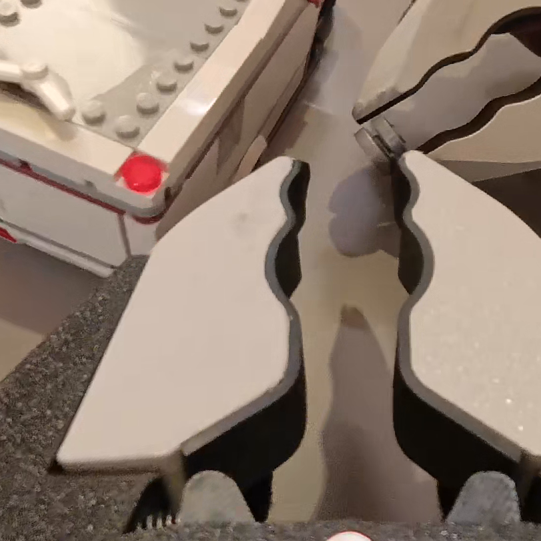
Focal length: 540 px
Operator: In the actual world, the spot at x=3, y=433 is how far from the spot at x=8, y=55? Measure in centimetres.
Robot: 9 cm
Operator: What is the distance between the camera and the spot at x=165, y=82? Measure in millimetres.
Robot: 124 mm
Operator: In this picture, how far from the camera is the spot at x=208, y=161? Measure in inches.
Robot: 6 in
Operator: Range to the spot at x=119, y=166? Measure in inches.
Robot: 5 in
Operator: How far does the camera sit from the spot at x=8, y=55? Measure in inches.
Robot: 5 in
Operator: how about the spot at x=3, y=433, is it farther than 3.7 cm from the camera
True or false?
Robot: true
